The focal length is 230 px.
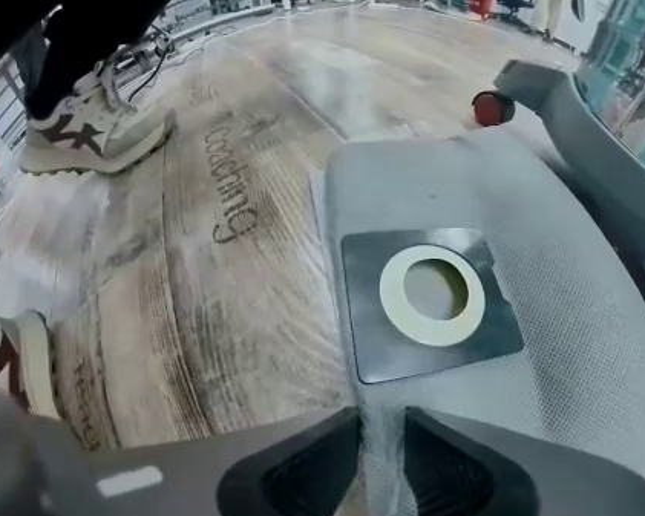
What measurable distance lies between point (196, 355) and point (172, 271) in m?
0.078

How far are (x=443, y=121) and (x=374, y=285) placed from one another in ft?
0.780

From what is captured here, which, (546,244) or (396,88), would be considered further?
(396,88)

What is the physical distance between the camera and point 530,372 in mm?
81

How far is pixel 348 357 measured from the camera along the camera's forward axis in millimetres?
122

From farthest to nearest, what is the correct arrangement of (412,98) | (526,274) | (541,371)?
(412,98), (526,274), (541,371)

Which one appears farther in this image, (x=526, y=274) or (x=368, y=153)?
(x=368, y=153)

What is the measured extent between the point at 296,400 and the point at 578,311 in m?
0.182

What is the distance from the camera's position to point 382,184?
15.3cm

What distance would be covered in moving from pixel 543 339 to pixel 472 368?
0.162 ft

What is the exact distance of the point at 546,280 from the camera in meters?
0.098

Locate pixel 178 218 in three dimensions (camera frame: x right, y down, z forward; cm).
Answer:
(-14.0, -4.1, 22.1)

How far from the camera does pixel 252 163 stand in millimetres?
243

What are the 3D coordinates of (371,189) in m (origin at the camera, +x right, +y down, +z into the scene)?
(0.031, -0.047, 0.153)

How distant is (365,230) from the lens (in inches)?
5.57

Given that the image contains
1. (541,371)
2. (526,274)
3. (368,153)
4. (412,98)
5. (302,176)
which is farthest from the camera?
(412,98)

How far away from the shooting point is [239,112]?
1.062 feet

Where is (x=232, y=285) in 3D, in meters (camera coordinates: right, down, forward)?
(-0.066, 0.019, 0.169)

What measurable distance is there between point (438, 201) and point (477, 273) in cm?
5.5

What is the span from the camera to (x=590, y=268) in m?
0.088

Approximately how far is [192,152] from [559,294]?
395 millimetres

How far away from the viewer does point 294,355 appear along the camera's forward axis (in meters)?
0.133

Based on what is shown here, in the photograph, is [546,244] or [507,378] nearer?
[507,378]
